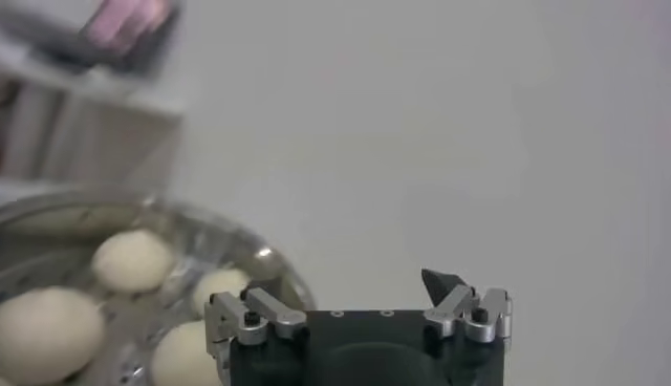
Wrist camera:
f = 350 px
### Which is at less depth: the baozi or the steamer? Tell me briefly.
That would be the baozi.

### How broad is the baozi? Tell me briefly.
My estimate is 7.4 centimetres.

